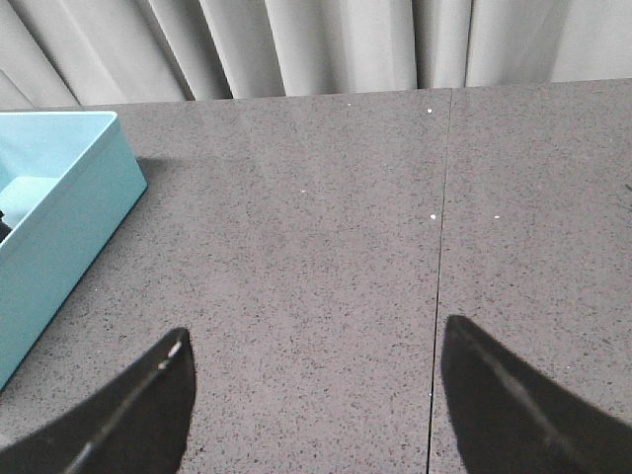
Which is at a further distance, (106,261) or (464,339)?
(106,261)

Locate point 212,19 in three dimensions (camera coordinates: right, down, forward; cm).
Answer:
(-13.0, -26.8, 63.6)

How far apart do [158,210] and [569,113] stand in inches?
18.88

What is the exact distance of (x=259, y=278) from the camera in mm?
467

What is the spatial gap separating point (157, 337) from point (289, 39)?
0.41 meters

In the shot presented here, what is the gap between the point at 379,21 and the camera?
585mm

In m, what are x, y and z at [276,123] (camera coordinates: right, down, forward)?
(-0.048, -0.135, 0.648)

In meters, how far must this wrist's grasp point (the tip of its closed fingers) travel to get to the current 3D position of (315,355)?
0.29

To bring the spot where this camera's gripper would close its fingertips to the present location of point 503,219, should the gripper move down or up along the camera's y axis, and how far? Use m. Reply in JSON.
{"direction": "up", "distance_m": 0.038}

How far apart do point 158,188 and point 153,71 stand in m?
0.22

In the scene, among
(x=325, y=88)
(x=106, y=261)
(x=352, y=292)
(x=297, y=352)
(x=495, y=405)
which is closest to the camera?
(x=495, y=405)

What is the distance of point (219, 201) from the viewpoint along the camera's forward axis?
0.56m

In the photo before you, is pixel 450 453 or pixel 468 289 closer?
pixel 450 453

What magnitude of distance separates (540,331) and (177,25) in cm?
57.2

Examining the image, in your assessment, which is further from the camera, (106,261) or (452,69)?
(452,69)

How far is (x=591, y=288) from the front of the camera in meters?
0.40

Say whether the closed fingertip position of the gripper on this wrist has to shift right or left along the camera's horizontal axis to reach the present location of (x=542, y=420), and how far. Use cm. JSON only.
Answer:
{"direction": "right", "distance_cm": 3.0}

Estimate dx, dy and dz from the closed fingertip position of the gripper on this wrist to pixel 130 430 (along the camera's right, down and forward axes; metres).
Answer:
(-0.032, 0.001, -0.039)

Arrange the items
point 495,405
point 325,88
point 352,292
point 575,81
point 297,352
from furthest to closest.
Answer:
point 325,88 > point 575,81 > point 352,292 > point 297,352 > point 495,405

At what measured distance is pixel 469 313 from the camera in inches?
15.78

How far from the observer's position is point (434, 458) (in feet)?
1.09

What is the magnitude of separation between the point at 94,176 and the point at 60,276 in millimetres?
107

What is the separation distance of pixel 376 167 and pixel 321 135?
3.90 inches

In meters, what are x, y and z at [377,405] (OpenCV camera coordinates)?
(0.048, 0.133, 0.362)

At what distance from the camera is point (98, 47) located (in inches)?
27.54

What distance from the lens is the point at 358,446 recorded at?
34.5 cm

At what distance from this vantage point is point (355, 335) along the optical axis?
15.96 inches
